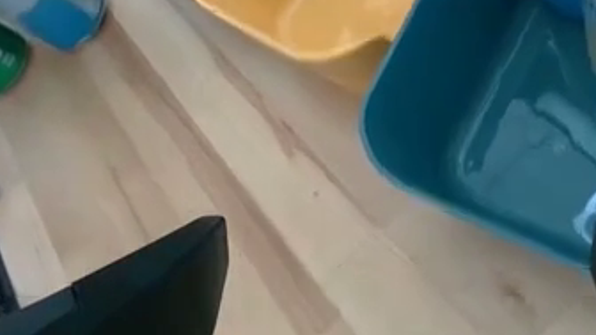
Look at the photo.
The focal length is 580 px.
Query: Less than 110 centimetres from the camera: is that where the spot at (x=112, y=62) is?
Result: Yes
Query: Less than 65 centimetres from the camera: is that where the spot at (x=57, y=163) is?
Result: Yes
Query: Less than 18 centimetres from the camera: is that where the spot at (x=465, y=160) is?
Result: No
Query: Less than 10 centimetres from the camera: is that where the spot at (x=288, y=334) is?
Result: No
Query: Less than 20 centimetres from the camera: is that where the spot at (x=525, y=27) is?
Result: No
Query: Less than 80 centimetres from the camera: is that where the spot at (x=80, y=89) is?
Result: Yes
